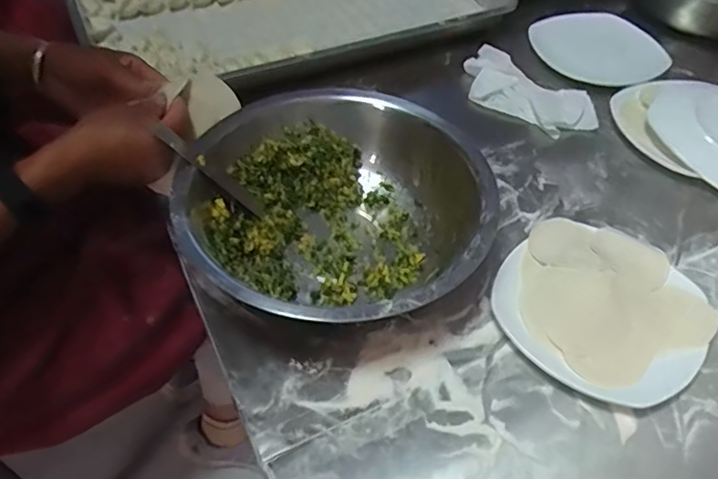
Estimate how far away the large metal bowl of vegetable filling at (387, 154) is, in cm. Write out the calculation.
Endpoints: (168, 205), (498, 205)
True size ~ 30.7 cm
Apparent size = 498 - 168 = 330 px
Focal length ~ 570 px
Distance = focal length * true size / apparent size = 570 * 30.7 / 330 = 53.0 cm
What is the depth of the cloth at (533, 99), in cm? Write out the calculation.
Endpoints: (463, 64), (597, 129)
True size ~ 19.6 cm
Apparent size = sqrt((597 - 463)**2 + (129 - 64)**2) = 149 px
Distance = focal length * true size / apparent size = 570 * 19.6 / 149 = 75.0 cm
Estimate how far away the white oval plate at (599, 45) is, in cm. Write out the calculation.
Endpoints: (533, 50), (665, 50)
True size ~ 19.0 cm
Apparent size = 665 - 533 = 132 px
Distance = focal length * true size / apparent size = 570 * 19.0 / 132 = 82.0 cm
